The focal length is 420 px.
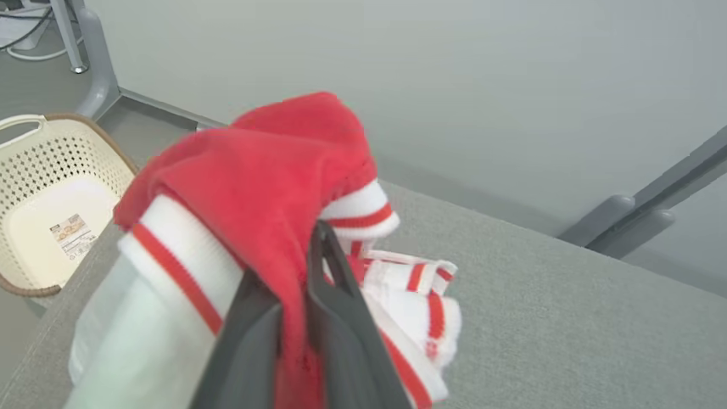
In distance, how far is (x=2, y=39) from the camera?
2.962 ft

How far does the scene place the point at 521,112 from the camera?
0.645 meters

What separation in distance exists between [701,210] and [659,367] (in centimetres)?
43.8

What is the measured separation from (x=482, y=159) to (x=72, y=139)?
717mm

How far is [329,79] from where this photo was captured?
67.5 cm

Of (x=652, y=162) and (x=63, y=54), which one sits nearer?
(x=652, y=162)

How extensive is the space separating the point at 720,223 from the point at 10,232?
3.805 ft

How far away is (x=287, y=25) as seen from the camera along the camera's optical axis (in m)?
0.615

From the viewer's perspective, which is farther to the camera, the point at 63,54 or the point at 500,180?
the point at 63,54

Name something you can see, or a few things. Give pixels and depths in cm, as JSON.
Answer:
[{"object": "cream basket", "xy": [56, 158], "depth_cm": 68.0}]

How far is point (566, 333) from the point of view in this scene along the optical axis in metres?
0.390

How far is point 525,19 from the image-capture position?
1.776 feet

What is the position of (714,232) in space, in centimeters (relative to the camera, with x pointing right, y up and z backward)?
(56.9, -4.5, -73.7)

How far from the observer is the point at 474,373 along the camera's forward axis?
0.344 meters

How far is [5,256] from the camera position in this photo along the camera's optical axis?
1.854 feet

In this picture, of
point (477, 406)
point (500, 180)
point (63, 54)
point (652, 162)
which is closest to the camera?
point (477, 406)

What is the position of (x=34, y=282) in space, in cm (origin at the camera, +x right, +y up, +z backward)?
(-52.5, -12.7, -60.0)

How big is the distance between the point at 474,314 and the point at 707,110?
45.6 cm
